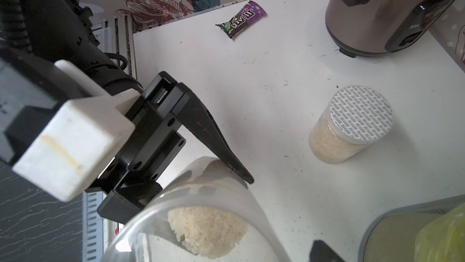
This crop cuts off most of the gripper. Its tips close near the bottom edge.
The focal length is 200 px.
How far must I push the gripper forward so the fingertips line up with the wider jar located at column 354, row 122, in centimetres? 19.9 cm
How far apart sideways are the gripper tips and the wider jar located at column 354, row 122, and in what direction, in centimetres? Right by 18.5 cm
